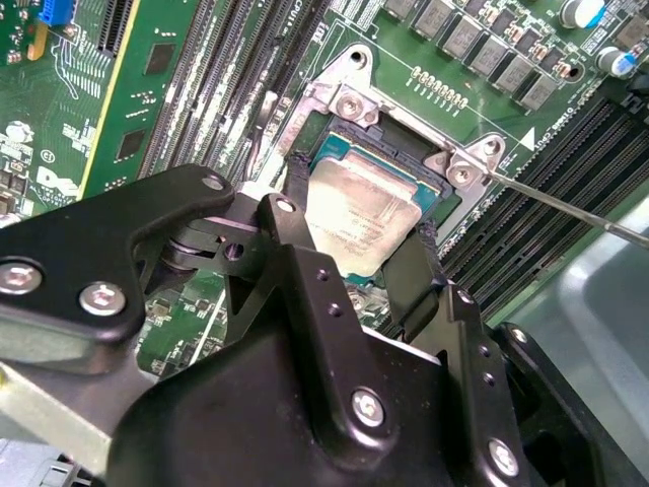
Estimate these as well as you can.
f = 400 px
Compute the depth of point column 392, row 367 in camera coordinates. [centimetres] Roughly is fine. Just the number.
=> 8
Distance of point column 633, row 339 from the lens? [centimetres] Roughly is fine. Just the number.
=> 13
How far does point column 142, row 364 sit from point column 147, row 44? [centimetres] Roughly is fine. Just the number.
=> 17
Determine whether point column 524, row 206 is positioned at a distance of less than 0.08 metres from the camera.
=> no
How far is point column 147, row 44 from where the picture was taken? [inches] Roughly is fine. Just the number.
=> 4
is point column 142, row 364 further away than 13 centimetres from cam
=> yes
